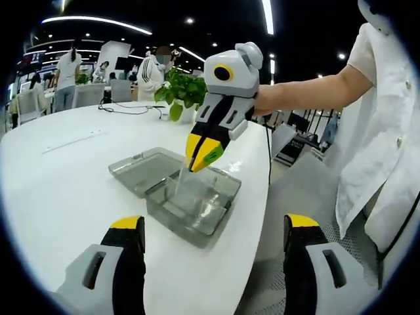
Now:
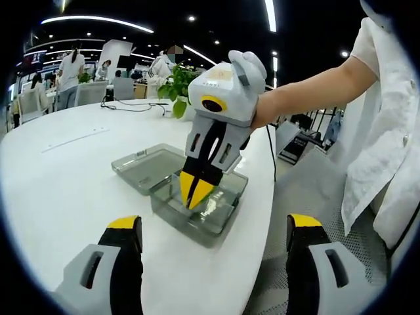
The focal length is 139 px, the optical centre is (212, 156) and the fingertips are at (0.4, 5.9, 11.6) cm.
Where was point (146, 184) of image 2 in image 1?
[141, 187]
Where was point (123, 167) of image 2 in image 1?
[120, 170]
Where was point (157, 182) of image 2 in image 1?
[152, 185]
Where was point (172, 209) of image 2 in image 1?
[166, 211]
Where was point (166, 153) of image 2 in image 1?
[162, 157]
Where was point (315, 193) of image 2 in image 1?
[308, 196]
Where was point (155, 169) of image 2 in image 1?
[151, 172]
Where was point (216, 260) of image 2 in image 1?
[209, 261]
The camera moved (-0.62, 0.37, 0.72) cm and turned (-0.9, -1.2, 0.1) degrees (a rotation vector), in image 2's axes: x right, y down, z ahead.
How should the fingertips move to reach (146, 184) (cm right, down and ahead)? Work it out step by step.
Same point in image 1: (141, 187)
Lens distortion: too large to triangulate
Depth ~ 20.6 cm
Right of the camera ~ -11.0 cm
Down from the camera ~ 4.5 cm
From the fingertips = (right, down, depth) - fingertips = (-11.0, 4.5, 20.6) - (0.4, 5.9, 11.6) = (-11.4, -1.4, 9.0) cm
Is that point where the fingertips would close? no
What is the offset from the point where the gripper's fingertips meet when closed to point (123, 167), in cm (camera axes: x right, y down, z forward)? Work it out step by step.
Same point in image 1: (120, 170)
Lens distortion: too large to triangulate
Depth ~ 22.6 cm
Right of the camera ~ -17.2 cm
Down from the camera ~ 2.1 cm
From the fingertips = (right, down, depth) - fingertips = (-17.2, 2.1, 22.6) - (0.4, 5.9, 11.6) = (-17.6, -3.8, 11.0) cm
Is that point where the fingertips would close? no
